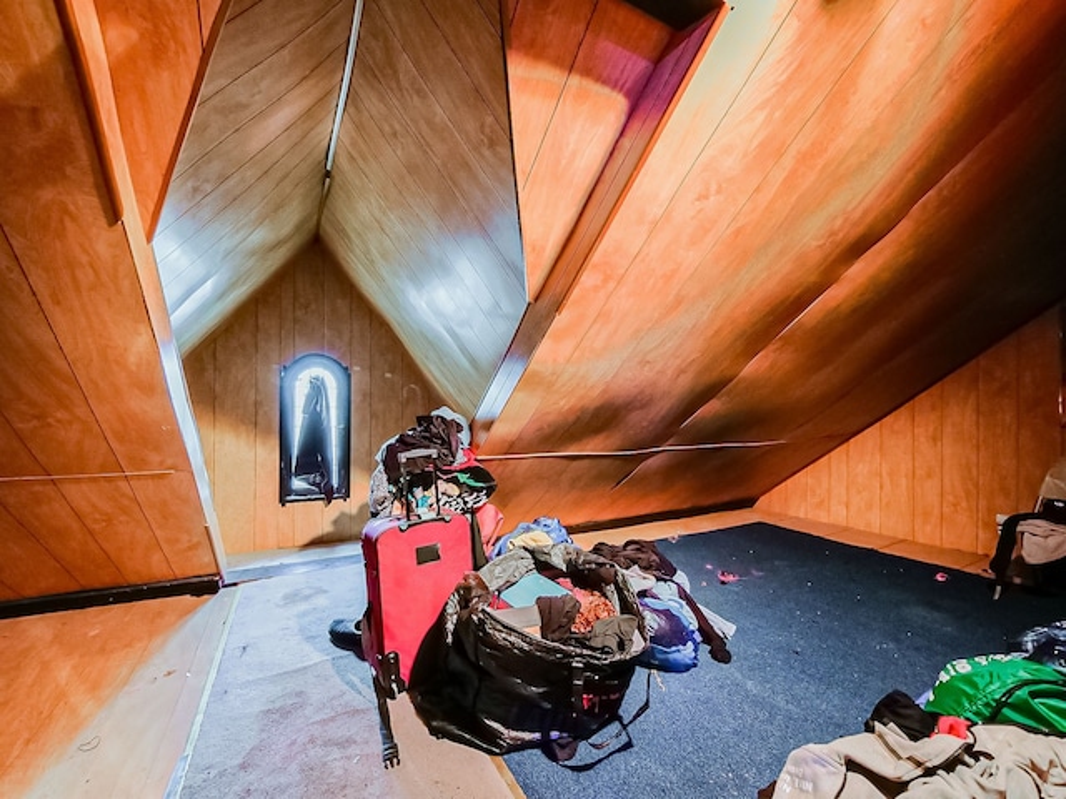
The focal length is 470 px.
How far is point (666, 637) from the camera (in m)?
1.928
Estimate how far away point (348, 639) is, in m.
2.027
